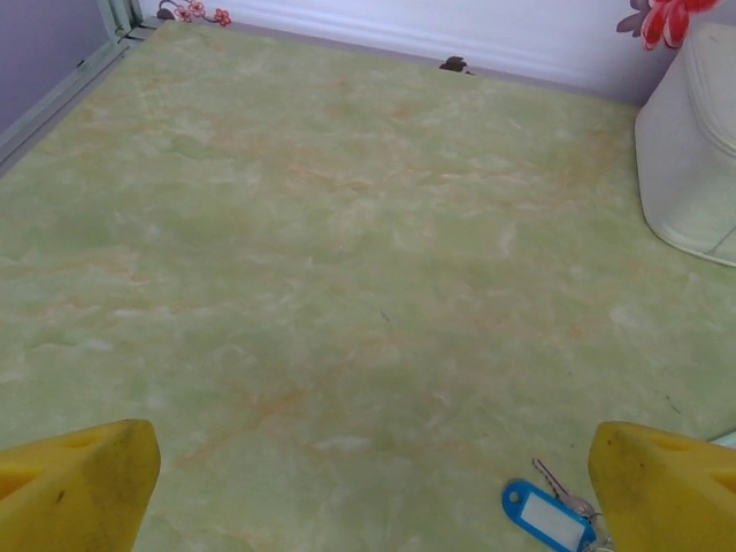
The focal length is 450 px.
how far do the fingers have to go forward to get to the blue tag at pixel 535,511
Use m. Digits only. 0.078
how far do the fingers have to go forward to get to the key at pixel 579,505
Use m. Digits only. 0.085
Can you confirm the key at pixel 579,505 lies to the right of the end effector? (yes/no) Yes
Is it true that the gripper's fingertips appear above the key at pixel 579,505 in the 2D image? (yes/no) Yes
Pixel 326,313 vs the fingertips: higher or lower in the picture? Higher
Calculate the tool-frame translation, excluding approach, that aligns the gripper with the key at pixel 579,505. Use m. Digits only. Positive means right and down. [0.112, 0.154]
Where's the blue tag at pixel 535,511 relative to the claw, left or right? right
